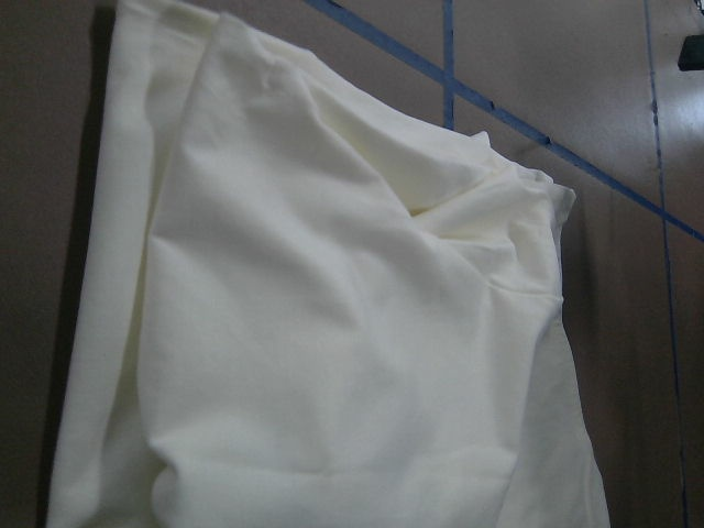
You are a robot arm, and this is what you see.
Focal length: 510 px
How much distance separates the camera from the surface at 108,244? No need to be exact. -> Around 7in.
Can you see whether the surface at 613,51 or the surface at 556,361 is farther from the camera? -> The surface at 613,51.
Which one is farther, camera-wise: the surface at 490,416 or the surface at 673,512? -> The surface at 673,512.
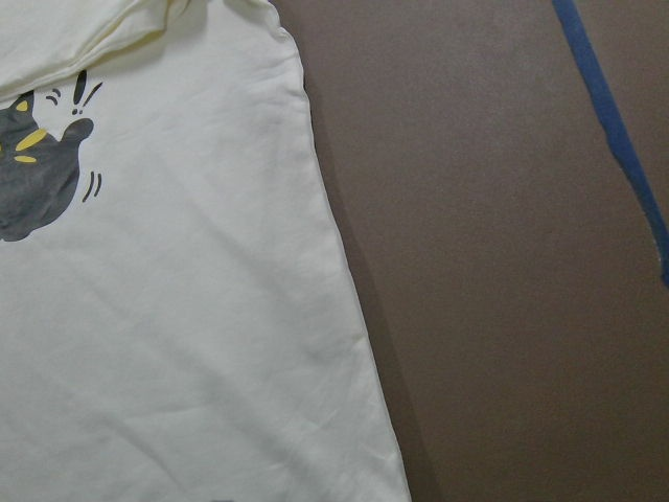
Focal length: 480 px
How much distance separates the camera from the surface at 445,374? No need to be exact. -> Around 9in.
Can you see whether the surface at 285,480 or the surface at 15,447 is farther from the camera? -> The surface at 15,447.
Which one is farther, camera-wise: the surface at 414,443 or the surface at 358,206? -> The surface at 358,206.
